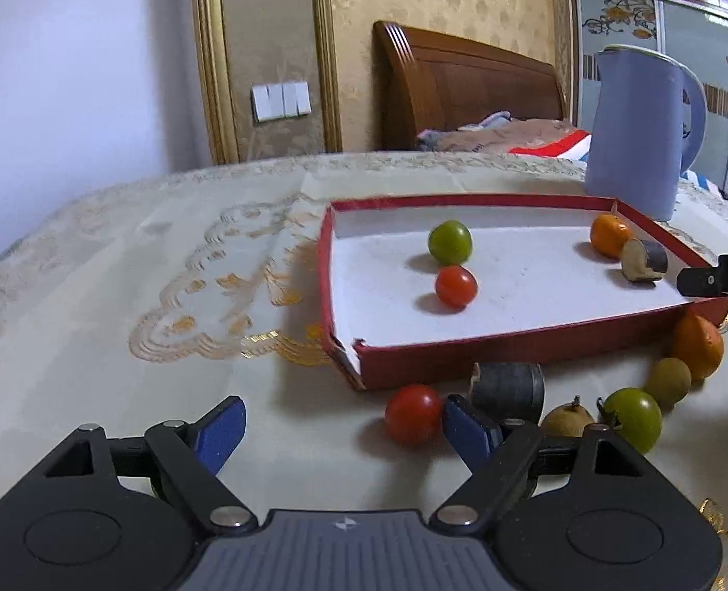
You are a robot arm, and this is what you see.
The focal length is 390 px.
Operator: Tell me: the red tray at pixel x=514, y=340 or the embroidered tablecloth at pixel x=116, y=296, which is nearer the camera?
Robot: The red tray is nearer the lens.
Operator: The green tomato at pixel x=450, y=241 from the brown fruit at pixel x=563, y=422, distance in m? Roughly is fine.
Robot: They're about 0.17 m apart.
Operator: Answer this for the image: the brown fruit at pixel x=563, y=422 closer to the camera than the green tomato at pixel x=450, y=241?
Robot: yes
Operator: How far is the embroidered tablecloth at pixel x=116, y=296 located from pixel x=33, y=148 in m? Roughly is fine.
Robot: Roughly 0.66 m.
Operator: Using depth, how far is the small red tomato at pixel x=455, y=286 from the small olive fruit at pixel x=669, y=380 in m? Roughly is fine.
Robot: That's roughly 0.15 m.
